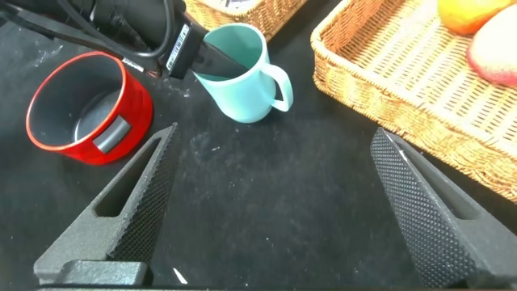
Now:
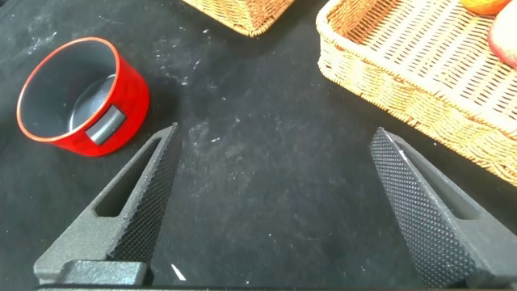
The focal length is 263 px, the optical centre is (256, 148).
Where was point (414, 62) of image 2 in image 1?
[401, 77]
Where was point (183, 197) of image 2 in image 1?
[185, 204]
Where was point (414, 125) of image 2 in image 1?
[402, 135]
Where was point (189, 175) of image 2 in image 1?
[190, 183]
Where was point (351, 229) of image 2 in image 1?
[345, 233]
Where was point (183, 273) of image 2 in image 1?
[185, 277]
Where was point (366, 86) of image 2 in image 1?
[357, 98]
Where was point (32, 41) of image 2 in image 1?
[39, 54]
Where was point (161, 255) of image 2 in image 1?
[163, 259]
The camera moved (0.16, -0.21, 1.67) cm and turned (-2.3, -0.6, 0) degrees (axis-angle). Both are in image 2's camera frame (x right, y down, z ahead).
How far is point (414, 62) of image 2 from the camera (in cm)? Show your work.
In image 1: (401, 77)
Lens distortion: small
Corrected for the turn = (401, 77) rotated by (2.3, 0.6, 0) degrees = (406, 65)
Parallax in x = 406 - 414 = -8 px, too small to triangulate
Depth ~ 28.6 cm
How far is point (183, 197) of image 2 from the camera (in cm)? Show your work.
In image 1: (185, 204)
Lens distortion: small
Corrected for the turn = (185, 204) rotated by (2.3, 0.6, 0) degrees = (188, 193)
Parallax in x = 188 - 183 = 5 px, too small to triangulate
Depth ~ 30.2 cm
